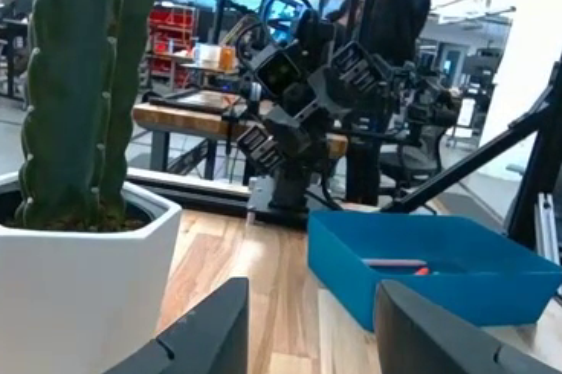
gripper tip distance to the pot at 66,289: 21.3 cm
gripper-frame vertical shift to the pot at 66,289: 7.7 cm down
